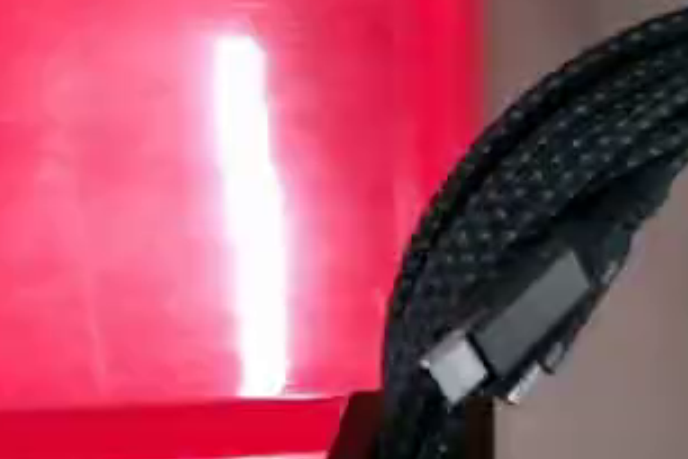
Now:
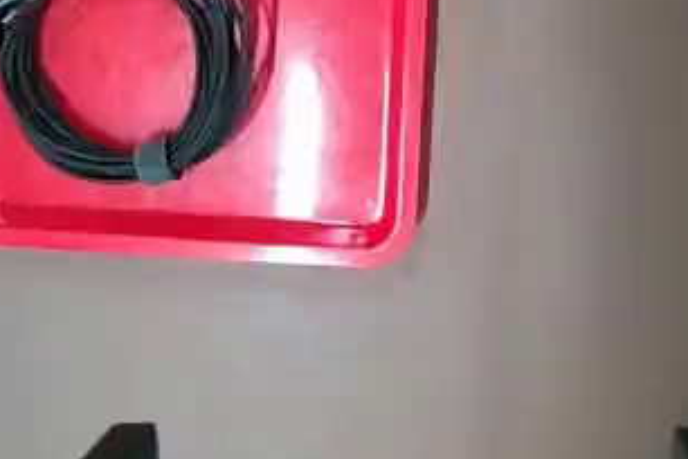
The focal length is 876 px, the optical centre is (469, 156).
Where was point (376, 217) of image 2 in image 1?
hidden
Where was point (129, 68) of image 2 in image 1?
out of view
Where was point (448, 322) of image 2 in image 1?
out of view
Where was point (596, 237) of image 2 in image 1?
out of view
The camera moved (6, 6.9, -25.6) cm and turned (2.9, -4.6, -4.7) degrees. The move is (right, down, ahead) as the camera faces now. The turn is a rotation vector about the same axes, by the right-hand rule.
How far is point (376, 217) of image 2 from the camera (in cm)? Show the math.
In image 1: hidden, so can't triangulate
Depth ≈ 62.5 cm
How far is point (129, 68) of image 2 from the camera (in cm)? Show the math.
In image 1: out of view, so can't triangulate
Depth ≈ 60.9 cm
